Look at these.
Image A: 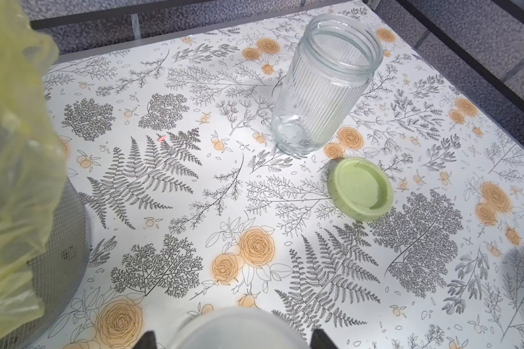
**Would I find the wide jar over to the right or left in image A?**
right

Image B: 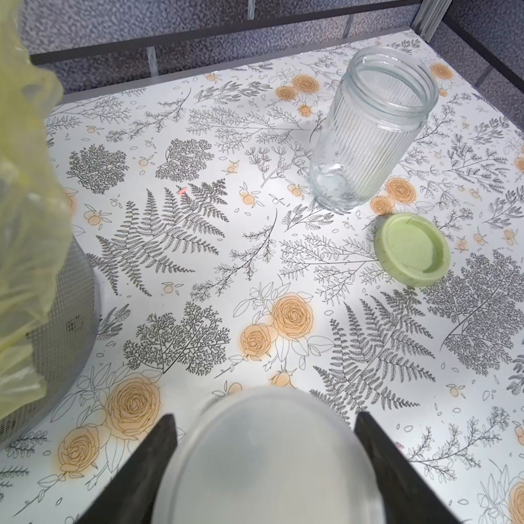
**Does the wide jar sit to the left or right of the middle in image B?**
right

